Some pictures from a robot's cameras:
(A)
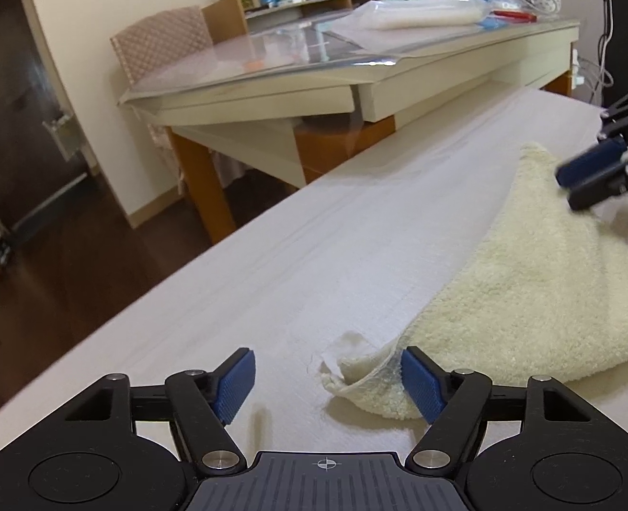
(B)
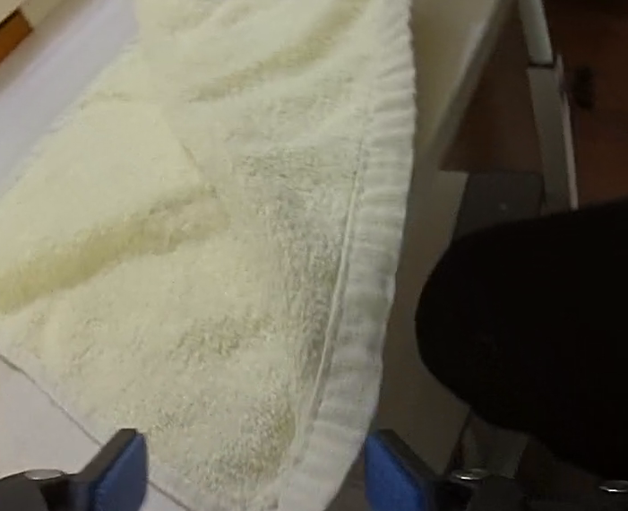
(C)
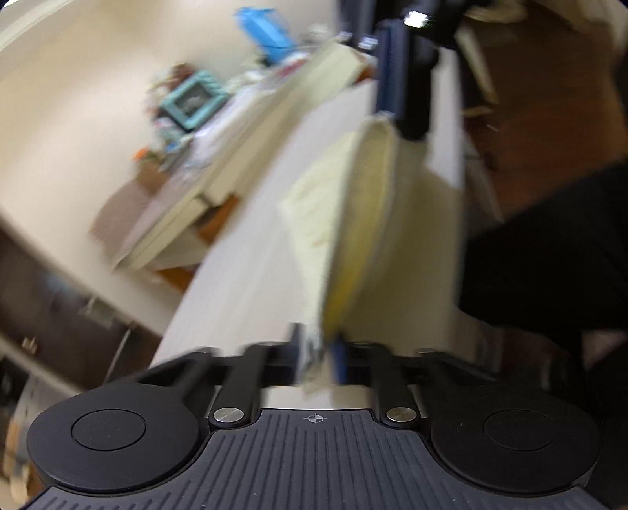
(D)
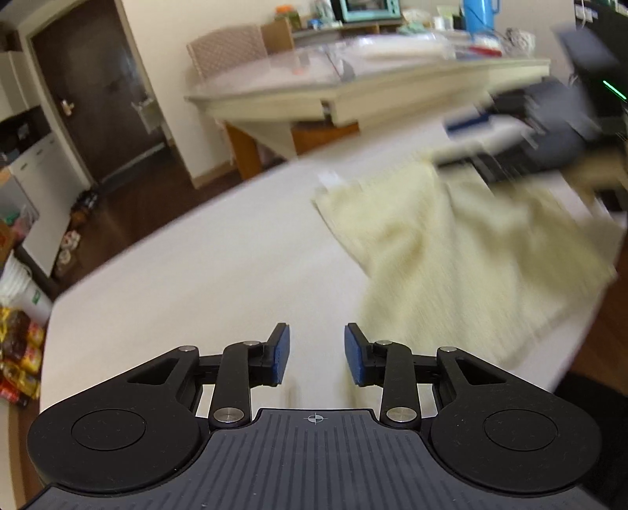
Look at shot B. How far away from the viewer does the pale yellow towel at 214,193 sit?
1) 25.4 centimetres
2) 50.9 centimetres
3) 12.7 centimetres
1)

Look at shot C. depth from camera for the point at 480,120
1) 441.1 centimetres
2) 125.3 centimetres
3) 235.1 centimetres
2)

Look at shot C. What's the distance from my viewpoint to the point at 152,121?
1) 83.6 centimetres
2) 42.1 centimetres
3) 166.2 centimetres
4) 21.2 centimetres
3)

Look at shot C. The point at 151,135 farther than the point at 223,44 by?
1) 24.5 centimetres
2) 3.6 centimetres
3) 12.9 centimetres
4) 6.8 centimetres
1)

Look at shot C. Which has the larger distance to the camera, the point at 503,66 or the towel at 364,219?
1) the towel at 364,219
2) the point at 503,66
2)

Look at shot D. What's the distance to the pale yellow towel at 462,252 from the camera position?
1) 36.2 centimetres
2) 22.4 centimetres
2)

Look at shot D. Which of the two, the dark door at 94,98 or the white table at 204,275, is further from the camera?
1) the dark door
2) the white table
1)

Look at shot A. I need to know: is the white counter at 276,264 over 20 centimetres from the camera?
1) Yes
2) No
1)

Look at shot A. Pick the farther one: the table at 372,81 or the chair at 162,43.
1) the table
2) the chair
2)

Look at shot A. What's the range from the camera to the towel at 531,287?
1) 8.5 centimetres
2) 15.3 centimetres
2)

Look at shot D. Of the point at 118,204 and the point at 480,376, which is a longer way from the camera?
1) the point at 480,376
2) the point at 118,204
2)

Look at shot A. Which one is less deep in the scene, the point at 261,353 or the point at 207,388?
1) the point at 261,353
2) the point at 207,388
2)

